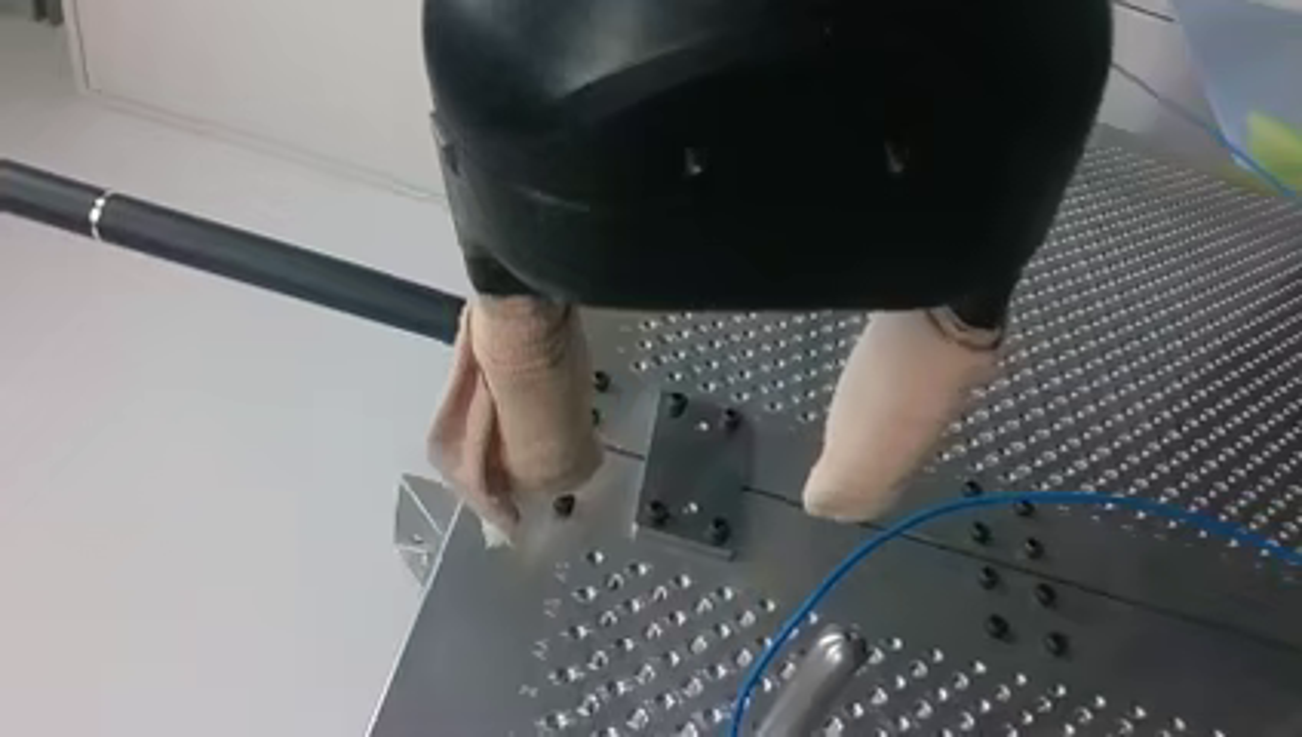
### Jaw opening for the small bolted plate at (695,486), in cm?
I'd estimate 5.6 cm.

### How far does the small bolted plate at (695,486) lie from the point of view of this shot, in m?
It's roughly 0.453 m from the lens.

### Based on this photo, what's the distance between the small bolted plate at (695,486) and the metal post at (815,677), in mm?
About 237 mm.

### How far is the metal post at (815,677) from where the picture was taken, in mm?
217 mm, roughly.

